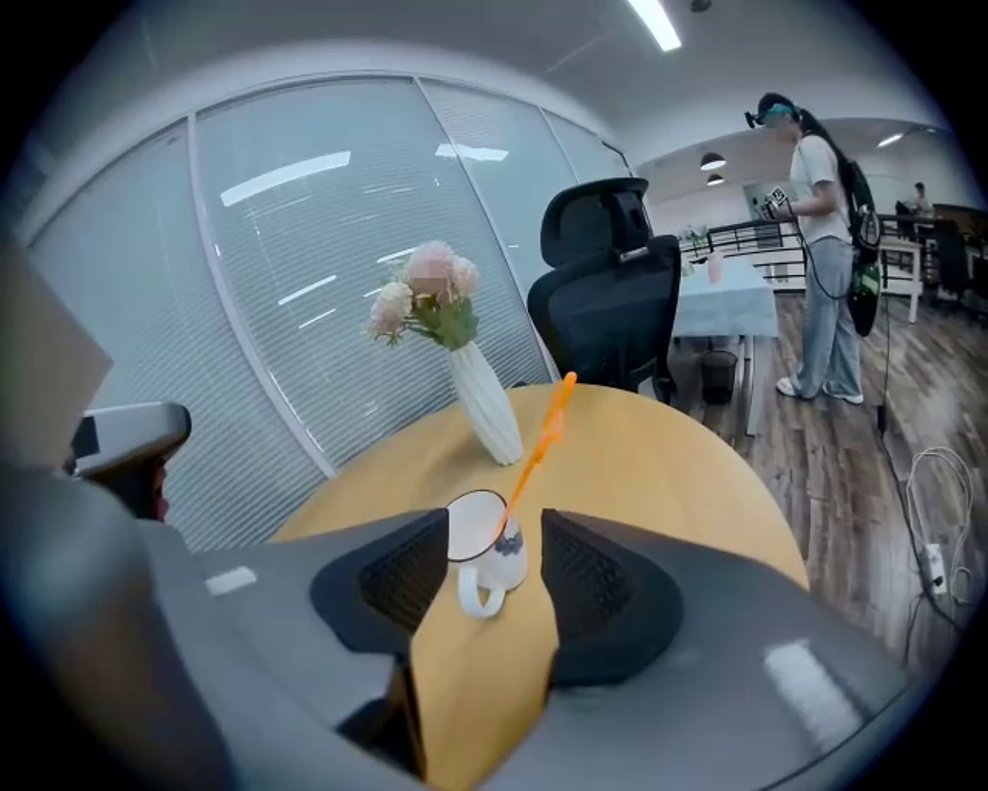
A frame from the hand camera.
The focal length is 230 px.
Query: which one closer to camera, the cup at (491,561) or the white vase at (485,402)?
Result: The cup.
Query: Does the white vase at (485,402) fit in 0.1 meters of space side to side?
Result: Yes.
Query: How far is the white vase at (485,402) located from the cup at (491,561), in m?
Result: Around 0.206 meters.
